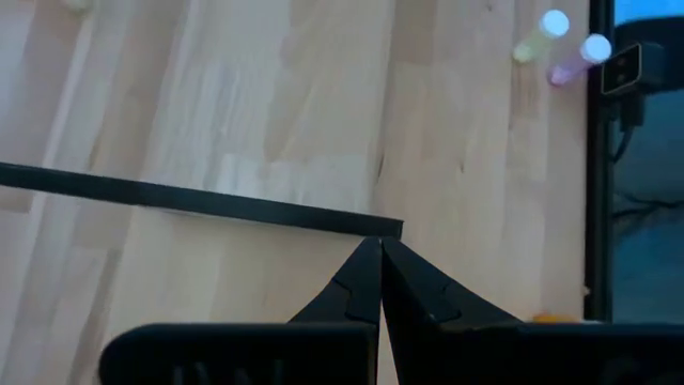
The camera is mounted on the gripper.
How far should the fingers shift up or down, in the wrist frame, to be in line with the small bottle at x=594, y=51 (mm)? 74 mm up
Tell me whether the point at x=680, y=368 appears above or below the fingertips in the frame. below
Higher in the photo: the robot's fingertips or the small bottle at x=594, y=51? the small bottle at x=594, y=51
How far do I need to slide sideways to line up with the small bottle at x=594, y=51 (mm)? 235 mm right
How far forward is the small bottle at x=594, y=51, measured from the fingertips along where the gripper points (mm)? about 269 mm
